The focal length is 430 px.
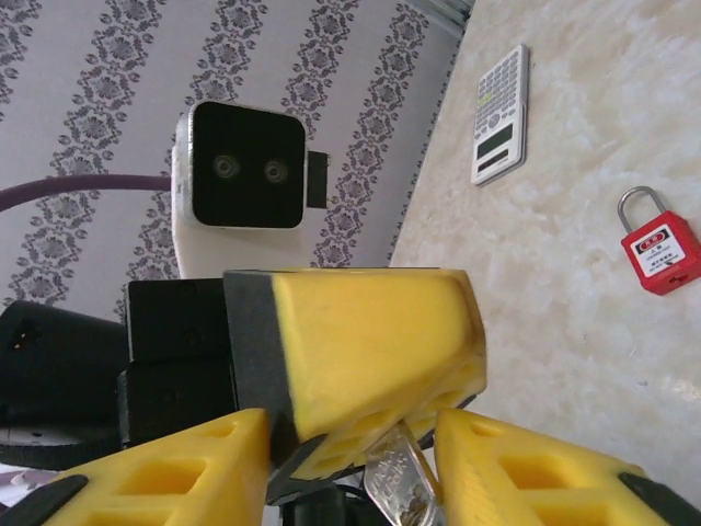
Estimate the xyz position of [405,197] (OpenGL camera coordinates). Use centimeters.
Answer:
(10.1, 12.8, -79.4)

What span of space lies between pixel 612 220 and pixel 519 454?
13.78 inches

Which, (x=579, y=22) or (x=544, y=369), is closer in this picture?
(x=544, y=369)

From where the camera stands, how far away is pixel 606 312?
33.8cm

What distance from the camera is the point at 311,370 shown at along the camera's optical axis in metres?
0.08

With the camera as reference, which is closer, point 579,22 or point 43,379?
point 43,379

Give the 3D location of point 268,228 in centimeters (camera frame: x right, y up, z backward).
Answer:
(-3.0, 1.4, -15.9)

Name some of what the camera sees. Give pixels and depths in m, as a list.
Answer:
- patterned wall (99, 66): 0.602 m
- red padlock (657, 250): 0.295 m
- silvery key (400, 488): 0.097 m

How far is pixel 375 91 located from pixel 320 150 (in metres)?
0.15

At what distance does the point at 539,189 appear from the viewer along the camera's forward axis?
0.45 meters

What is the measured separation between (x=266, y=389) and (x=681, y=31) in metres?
0.45

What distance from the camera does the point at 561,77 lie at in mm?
464

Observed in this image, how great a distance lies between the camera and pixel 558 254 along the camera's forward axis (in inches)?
15.69

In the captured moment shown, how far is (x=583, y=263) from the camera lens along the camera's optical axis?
370 mm

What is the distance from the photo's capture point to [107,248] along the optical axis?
62.9 cm

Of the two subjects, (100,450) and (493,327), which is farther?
(493,327)

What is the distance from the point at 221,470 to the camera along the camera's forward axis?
0.07m

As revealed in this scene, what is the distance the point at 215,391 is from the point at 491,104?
532 mm
